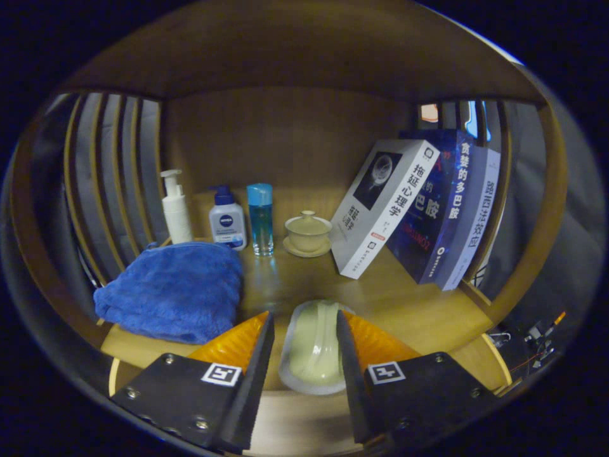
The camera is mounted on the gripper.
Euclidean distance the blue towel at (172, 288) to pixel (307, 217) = 9.8 inches
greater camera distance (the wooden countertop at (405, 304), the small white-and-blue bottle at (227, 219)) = The small white-and-blue bottle
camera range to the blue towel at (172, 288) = 7.3 inches
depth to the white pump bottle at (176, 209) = 12.2 inches
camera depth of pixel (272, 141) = 14.2 inches
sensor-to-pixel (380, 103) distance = 13.3 inches
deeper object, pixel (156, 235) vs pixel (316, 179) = Pixel (316, 179)
